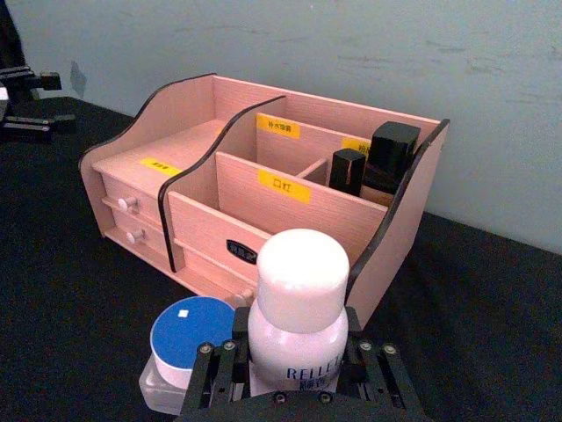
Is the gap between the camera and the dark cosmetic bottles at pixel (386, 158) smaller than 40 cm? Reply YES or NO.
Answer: YES
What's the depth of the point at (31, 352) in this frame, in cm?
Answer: Its depth is about 25.3 cm.
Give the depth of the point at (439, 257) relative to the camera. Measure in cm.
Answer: 35.1 cm, roughly.
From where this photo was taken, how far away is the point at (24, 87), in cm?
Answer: The depth is 37.3 cm.
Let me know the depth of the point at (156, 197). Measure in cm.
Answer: Somewhere near 28.3 cm.
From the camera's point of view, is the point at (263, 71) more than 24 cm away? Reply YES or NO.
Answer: YES
